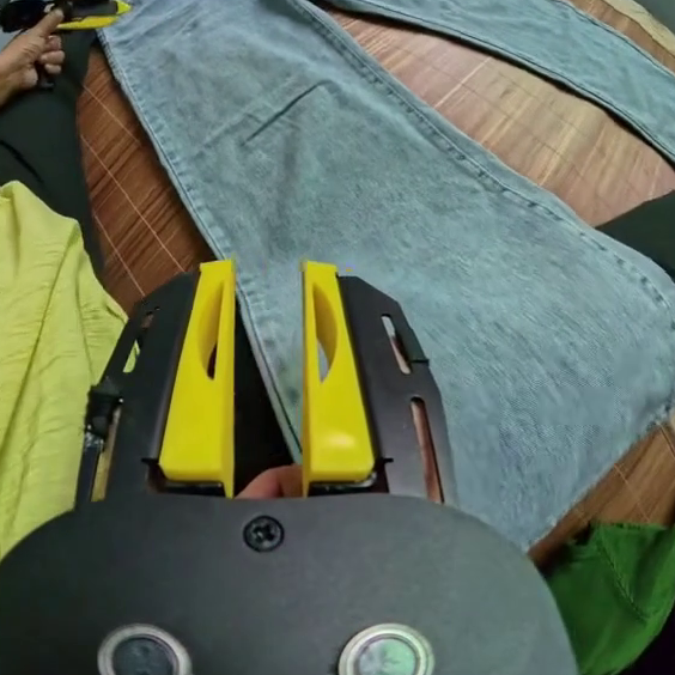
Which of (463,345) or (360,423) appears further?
(463,345)

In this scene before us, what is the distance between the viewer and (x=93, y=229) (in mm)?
297

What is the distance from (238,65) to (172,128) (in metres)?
0.113

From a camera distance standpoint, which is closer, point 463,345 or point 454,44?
point 463,345

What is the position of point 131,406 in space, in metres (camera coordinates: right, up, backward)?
(-0.046, -0.017, -0.066)

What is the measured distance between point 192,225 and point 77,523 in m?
0.303

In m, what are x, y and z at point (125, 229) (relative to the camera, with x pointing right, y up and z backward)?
(-0.230, 0.113, -0.299)

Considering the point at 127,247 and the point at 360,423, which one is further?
the point at 127,247

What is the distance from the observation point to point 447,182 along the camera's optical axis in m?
0.269

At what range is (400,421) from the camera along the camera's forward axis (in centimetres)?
7.5

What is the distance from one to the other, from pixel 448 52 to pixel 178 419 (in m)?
0.455

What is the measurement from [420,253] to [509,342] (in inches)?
3.87

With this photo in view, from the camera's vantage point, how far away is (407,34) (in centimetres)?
29.9

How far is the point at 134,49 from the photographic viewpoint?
315 millimetres

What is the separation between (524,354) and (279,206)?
0.782 ft

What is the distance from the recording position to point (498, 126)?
288 mm

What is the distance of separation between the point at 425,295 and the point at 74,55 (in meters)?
0.613

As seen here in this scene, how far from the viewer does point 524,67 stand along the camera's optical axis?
0.294 m

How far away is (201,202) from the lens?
28.3cm

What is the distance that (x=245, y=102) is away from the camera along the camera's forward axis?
0.943ft

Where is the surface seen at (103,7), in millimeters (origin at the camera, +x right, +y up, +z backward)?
(-300, 440, -222)
